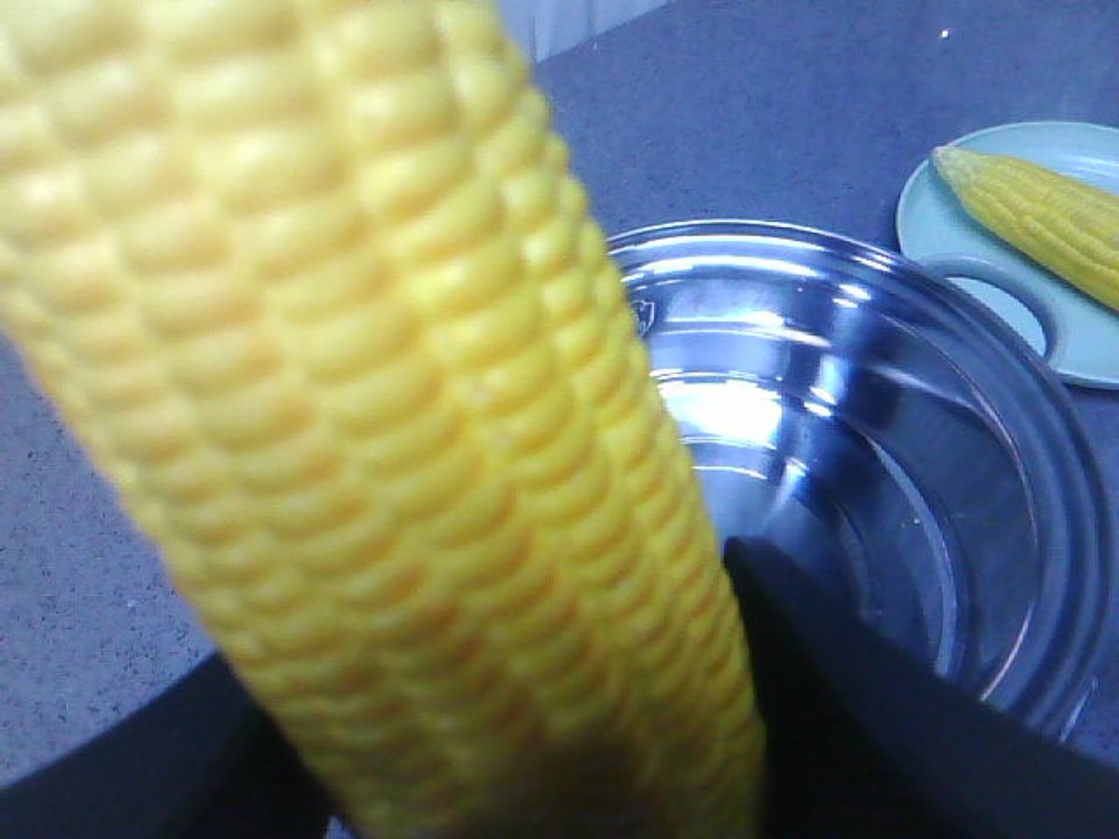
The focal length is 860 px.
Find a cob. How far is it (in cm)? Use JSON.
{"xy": [401, 437], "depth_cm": 6.5}
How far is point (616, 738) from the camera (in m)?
0.081
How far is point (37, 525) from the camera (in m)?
0.484
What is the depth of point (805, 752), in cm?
8.6
